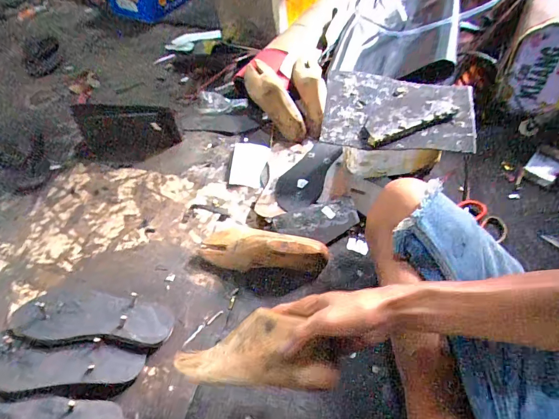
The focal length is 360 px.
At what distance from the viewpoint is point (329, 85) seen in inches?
26.45

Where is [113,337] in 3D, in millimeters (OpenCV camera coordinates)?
(-259, 199, 555)

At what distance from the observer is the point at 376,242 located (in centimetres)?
50.1

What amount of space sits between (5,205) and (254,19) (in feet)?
2.59

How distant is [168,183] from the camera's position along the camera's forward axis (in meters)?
0.78

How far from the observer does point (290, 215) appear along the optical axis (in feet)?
2.16

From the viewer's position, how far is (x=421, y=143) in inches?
24.05

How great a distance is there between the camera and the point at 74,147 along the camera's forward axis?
0.85 metres

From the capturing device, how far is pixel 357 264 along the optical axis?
62.6cm

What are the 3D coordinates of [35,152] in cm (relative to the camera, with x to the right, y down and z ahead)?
(-57.8, -13.6, 84.4)

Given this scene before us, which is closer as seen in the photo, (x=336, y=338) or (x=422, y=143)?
(x=336, y=338)

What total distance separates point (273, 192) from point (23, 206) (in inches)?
21.84

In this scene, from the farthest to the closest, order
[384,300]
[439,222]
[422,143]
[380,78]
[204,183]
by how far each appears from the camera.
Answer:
1. [204,183]
2. [380,78]
3. [422,143]
4. [439,222]
5. [384,300]

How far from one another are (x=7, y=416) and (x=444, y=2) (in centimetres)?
118.6

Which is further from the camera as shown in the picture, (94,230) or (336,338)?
(94,230)

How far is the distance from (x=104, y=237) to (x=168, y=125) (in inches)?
11.93

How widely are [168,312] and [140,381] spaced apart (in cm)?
10.8

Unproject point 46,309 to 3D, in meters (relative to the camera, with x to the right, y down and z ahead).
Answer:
(-0.369, 0.158, 0.565)

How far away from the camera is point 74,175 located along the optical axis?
83.3 cm

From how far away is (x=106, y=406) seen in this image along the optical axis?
0.51 m

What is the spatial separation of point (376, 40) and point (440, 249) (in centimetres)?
67.8

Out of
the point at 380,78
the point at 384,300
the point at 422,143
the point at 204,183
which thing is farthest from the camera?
the point at 204,183

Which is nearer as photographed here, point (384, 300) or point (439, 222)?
point (384, 300)
